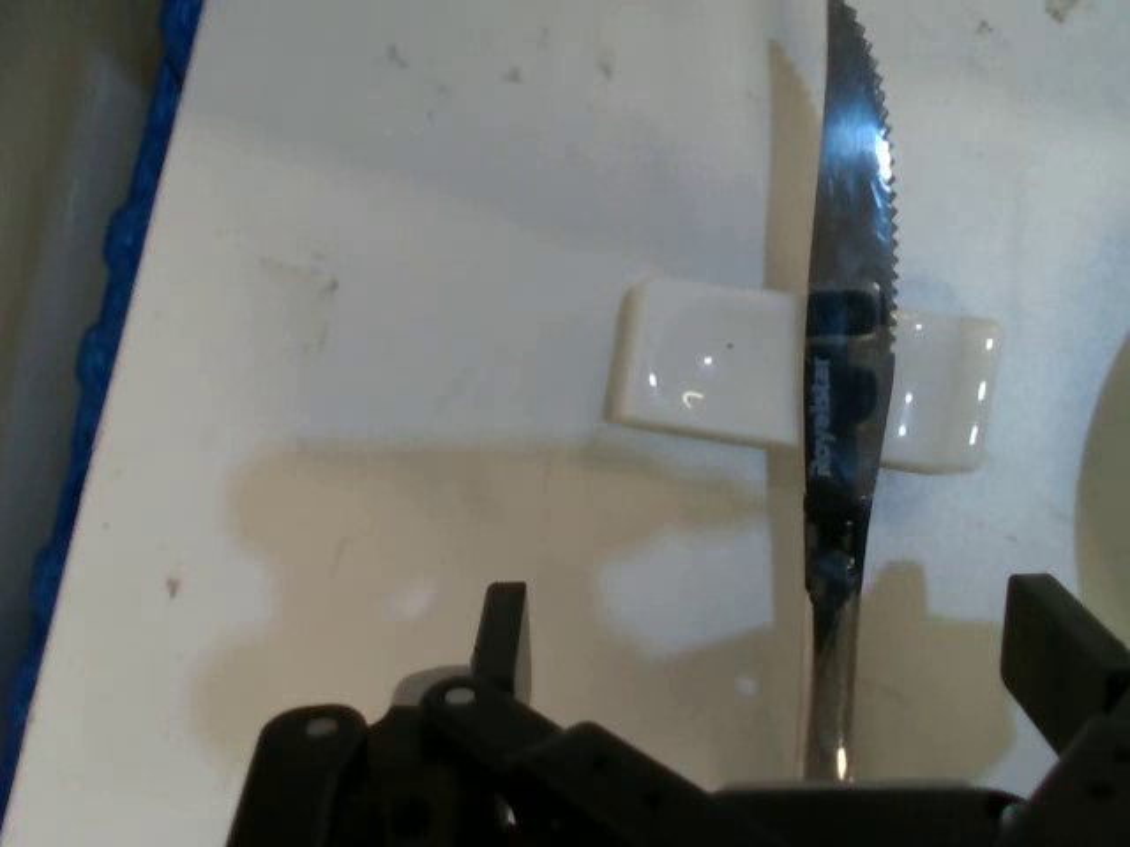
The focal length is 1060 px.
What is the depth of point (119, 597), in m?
0.249
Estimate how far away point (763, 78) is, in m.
0.234
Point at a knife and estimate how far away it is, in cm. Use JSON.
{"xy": [848, 267], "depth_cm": 21.6}
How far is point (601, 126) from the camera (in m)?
0.238
